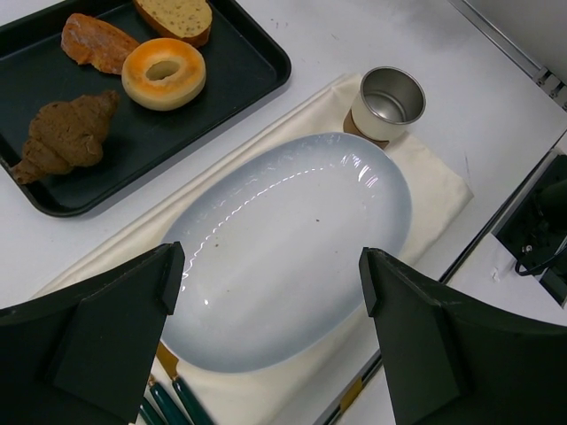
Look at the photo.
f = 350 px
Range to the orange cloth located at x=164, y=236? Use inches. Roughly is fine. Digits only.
can't see any orange cloth
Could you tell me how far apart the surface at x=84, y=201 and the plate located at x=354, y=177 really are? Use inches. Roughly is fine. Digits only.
12
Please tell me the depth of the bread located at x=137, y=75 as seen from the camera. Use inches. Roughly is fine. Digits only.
15
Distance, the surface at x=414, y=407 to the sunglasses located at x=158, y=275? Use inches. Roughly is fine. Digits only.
not found
